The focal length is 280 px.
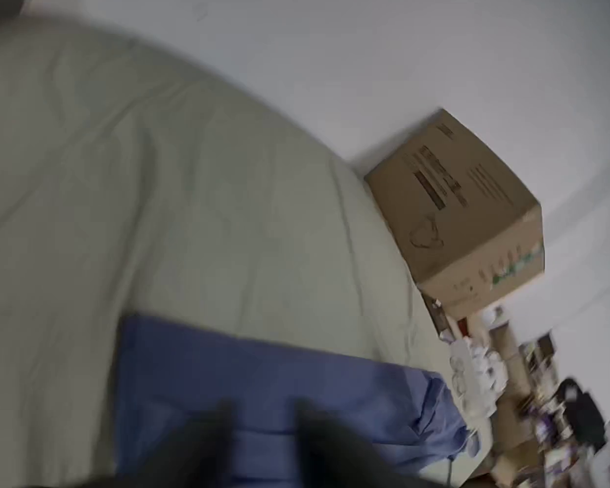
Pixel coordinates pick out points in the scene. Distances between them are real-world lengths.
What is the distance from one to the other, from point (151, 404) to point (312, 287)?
0.876 ft

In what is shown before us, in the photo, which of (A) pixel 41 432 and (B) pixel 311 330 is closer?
(A) pixel 41 432

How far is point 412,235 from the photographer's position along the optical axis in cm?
95.1

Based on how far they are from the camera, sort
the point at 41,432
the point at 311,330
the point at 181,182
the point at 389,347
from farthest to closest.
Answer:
the point at 389,347
the point at 311,330
the point at 181,182
the point at 41,432

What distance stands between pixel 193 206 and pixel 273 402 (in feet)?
0.715

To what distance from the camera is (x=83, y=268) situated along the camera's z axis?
0.526 ft

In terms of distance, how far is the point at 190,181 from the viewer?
308 mm

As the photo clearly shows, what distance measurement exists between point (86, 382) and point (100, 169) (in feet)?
0.650

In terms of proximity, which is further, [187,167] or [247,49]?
[247,49]

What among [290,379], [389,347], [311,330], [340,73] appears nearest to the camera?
[290,379]

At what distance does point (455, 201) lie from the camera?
0.885 m

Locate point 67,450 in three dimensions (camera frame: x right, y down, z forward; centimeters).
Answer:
(-13.4, 11.5, 8.7)

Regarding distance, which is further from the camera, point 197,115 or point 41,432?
point 197,115

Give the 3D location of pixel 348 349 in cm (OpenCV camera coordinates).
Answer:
(6.5, 14.6, 37.1)

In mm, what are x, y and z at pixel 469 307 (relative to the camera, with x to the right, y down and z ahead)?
(749, 256, 1105)

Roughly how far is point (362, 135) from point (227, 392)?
1.152 meters

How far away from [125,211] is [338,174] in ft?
2.293

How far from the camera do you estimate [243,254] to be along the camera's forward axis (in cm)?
30.7

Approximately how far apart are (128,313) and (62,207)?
0.108 m

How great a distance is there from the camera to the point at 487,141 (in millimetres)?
1179

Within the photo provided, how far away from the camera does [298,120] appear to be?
87.7 cm

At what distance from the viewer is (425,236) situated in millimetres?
913

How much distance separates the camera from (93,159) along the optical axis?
216mm
